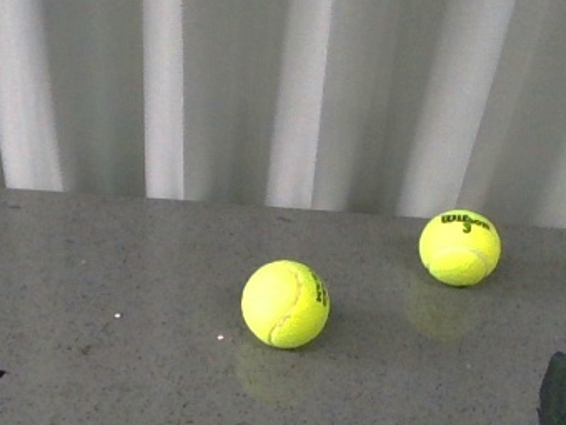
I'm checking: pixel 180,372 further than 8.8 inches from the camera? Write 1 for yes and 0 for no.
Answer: 1
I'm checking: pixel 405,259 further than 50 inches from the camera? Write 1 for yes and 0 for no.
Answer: 0
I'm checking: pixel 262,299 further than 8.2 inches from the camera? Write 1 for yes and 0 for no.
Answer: 1
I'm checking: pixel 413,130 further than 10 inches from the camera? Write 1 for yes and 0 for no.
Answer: 1
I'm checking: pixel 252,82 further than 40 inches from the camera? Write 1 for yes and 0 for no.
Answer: 0
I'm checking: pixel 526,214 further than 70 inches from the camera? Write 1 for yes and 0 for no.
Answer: 0
